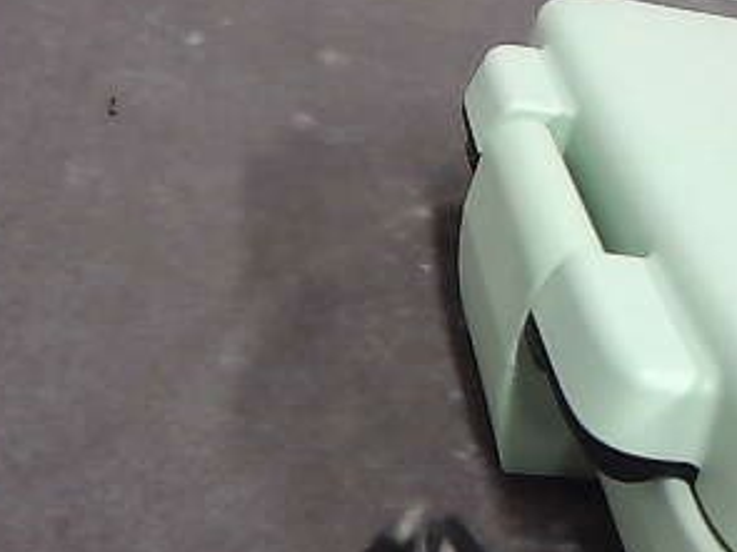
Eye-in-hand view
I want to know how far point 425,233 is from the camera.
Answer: 41.7 cm.
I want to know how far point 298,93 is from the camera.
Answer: 49.8 cm.
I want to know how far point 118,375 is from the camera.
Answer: 32.1 cm.
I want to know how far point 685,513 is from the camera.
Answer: 23.0 cm.
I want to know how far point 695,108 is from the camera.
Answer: 32.4 cm.
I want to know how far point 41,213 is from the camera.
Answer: 38.2 cm.
